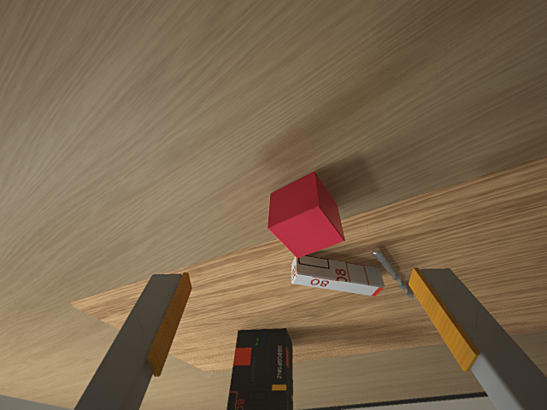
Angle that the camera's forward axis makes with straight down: 42 degrees
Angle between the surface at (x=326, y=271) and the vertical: 0 degrees
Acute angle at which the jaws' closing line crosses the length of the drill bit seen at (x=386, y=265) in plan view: 54 degrees
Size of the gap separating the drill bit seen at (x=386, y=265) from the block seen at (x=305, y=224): 2.0 inches
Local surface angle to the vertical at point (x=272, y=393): 0 degrees
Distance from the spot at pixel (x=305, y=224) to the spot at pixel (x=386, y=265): 3.7 inches
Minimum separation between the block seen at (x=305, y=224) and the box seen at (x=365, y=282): 1.3 inches
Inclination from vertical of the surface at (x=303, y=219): 90 degrees
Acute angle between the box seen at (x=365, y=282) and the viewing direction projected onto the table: 81 degrees
